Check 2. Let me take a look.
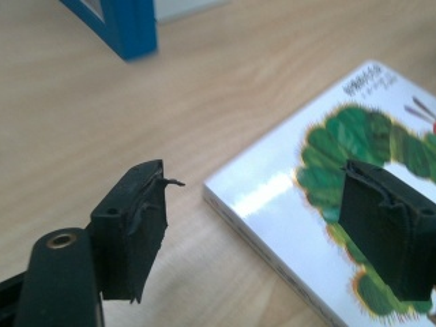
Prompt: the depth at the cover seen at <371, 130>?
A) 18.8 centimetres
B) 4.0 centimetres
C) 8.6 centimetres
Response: A)

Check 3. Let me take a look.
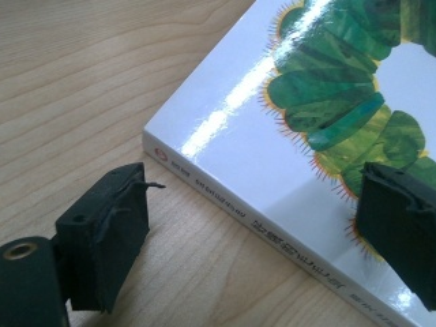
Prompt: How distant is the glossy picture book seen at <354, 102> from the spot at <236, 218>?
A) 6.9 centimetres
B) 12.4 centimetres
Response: A)

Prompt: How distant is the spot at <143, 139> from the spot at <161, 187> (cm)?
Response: 2.1 centimetres

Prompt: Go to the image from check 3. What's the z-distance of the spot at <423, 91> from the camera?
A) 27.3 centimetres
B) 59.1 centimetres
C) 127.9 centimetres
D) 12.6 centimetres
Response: D)

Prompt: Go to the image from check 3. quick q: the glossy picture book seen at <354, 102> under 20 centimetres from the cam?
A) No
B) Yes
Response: B)

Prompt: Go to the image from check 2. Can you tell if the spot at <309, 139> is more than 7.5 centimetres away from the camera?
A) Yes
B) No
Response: A)

